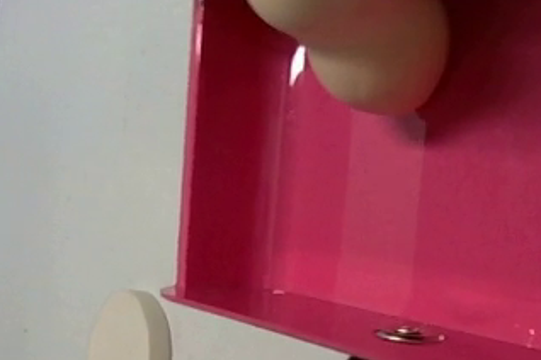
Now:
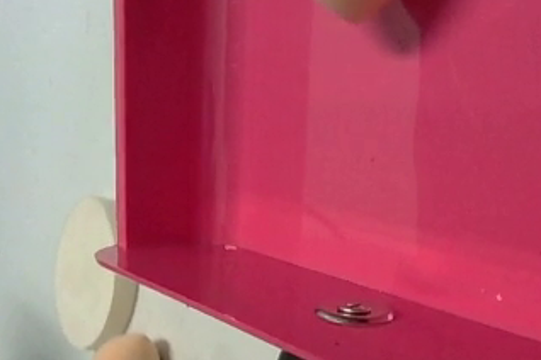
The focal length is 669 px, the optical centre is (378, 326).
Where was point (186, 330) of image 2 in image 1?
out of view
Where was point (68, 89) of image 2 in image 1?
[103, 186]
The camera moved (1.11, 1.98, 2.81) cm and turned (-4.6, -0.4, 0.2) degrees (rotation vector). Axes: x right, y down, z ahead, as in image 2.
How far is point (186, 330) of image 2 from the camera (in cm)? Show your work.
Same point in image 1: out of view, so can't triangulate
Estimated depth ≈ 32.1 cm
